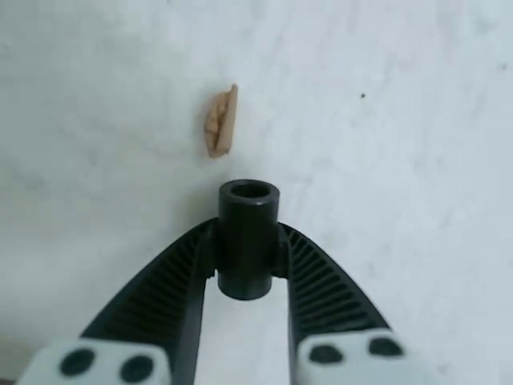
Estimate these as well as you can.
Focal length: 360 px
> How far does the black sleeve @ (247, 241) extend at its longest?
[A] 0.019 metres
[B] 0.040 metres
B
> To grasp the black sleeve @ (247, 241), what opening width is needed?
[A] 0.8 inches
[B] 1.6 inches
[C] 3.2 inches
A
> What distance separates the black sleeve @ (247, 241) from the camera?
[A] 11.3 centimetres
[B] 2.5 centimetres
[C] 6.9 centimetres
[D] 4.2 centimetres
A
